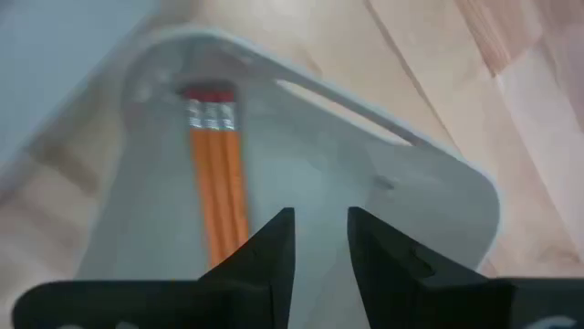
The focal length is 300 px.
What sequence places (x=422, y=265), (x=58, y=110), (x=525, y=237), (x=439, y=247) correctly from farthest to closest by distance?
(x=525, y=237), (x=439, y=247), (x=58, y=110), (x=422, y=265)

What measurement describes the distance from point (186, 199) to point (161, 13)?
93mm

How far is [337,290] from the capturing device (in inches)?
7.80

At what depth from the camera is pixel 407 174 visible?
18.9 centimetres

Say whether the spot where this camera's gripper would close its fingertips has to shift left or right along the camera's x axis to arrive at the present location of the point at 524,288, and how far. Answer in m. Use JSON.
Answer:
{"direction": "right", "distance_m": 0.017}

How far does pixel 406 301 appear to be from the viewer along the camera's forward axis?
0.06m

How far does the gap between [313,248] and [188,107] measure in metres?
0.11

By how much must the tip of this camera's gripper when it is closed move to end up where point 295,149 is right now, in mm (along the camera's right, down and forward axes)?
(-10, -28, 59)

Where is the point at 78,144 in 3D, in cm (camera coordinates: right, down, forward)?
(-10.4, -1.0, 14.2)

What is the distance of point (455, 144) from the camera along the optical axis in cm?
19.3

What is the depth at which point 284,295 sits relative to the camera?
7.6 centimetres

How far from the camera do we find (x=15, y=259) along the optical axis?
14.8 cm

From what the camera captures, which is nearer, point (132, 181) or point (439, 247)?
point (132, 181)

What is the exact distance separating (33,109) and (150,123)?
50 millimetres

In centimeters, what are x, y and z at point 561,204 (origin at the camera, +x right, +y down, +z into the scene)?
(21.3, 3.0, 23.2)

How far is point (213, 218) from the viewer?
0.16 metres

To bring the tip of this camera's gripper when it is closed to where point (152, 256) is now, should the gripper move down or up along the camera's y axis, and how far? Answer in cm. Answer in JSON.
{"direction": "down", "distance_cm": 3.2}

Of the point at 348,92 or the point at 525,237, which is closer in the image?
the point at 348,92

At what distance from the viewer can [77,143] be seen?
5.57 inches

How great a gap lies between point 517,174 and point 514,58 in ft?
0.27

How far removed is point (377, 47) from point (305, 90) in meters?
0.05

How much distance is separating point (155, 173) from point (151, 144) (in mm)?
15

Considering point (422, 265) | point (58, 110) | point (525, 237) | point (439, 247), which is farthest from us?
point (525, 237)

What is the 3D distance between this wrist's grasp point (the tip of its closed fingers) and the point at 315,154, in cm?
6.7

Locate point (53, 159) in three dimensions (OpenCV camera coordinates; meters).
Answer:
(-0.115, -0.003, 0.141)

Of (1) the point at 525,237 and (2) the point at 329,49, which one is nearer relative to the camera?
(2) the point at 329,49

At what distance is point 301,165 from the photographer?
0.562 feet
